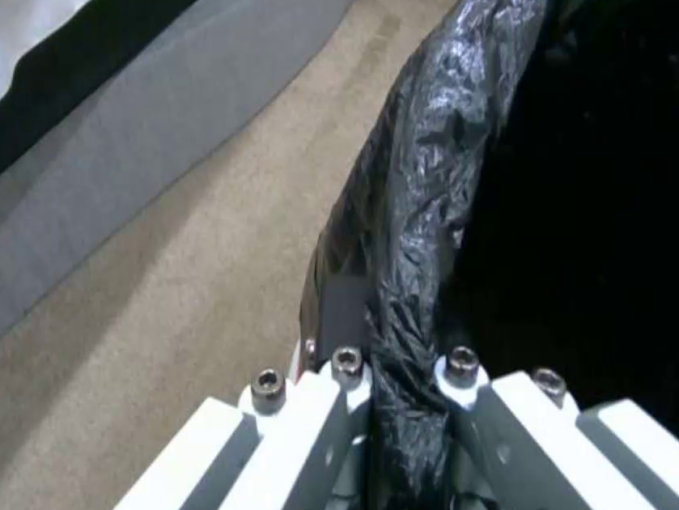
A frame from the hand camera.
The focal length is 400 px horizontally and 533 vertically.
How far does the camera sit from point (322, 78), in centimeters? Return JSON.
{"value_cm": 84.1}
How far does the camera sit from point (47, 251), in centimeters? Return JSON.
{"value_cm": 50.9}
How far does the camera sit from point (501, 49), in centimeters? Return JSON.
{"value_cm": 10.6}
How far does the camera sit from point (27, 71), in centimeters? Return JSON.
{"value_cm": 35.4}
